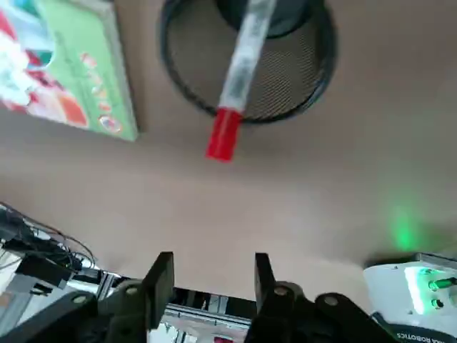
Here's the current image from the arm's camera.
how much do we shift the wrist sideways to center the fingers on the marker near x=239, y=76 0.6 in to the right.
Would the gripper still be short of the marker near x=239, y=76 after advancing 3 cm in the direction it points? Yes.
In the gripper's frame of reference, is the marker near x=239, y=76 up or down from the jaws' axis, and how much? 4.5 in up.
